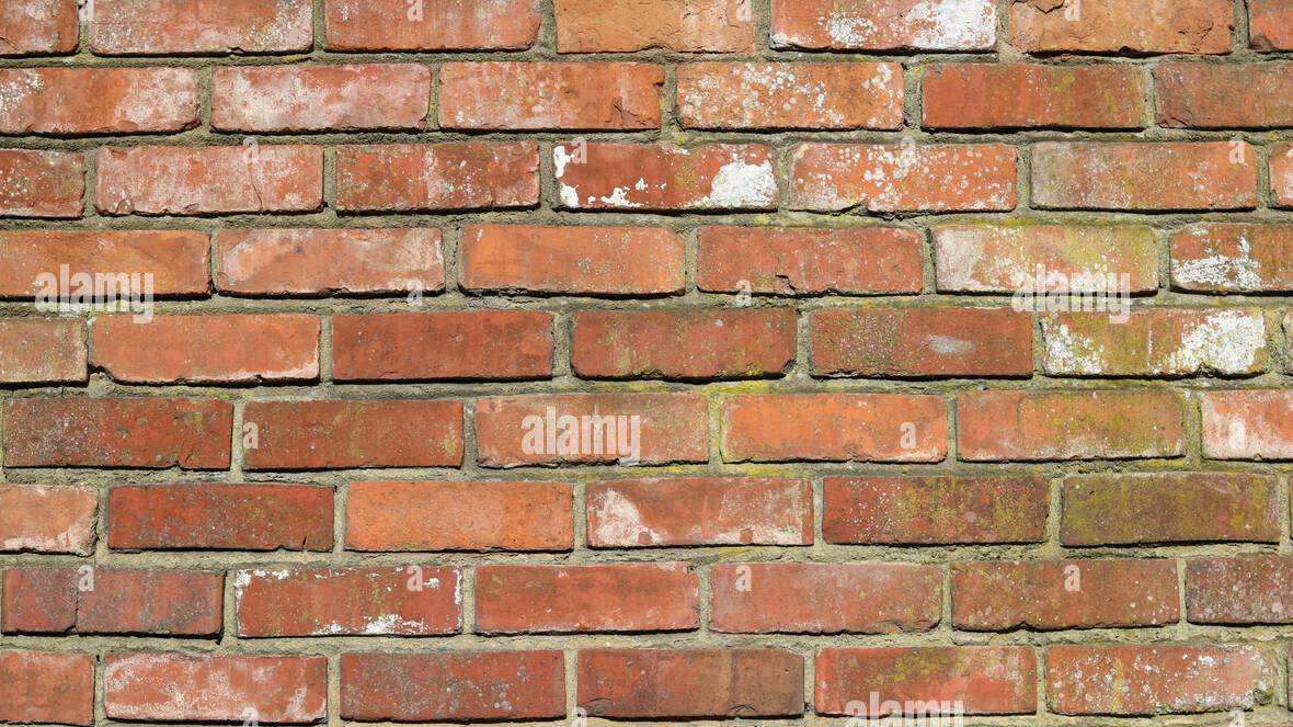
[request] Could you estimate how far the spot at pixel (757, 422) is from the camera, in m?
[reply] Approximately 1.459 m.
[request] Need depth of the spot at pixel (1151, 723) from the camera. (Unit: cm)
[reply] 145.2 cm or so.
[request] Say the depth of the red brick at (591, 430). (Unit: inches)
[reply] Around 57.3 in.
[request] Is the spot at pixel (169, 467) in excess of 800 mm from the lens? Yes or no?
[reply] yes
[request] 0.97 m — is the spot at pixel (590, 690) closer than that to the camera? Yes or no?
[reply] no
